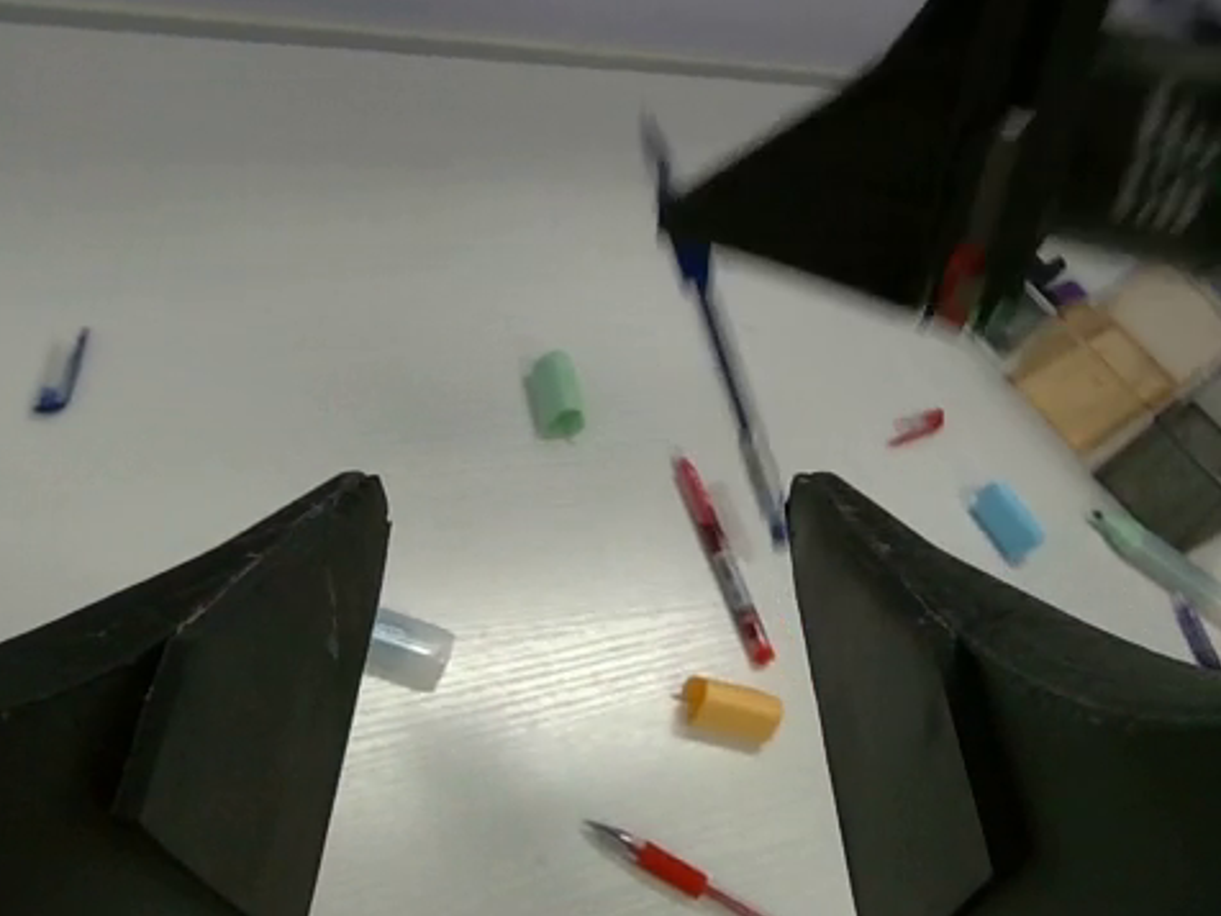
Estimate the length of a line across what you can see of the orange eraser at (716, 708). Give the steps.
True size: about 4.5 cm
Edges: (681, 700), (778, 724)
Size in the image = sqrt((778 - 681)^2 + (724 - 700)^2) = 100 px
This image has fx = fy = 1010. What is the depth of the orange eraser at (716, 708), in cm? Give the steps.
Depth = focal length * true size / size in the image = 1010 * 4.5 / 100 = 45.5 cm
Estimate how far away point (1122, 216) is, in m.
0.228
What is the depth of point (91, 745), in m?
0.069
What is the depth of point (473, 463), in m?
0.493
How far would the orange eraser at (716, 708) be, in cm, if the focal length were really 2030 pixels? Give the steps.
Depth = focal length * true size / size in the image = 2030 * 4.5 / 100 = 91.3 cm
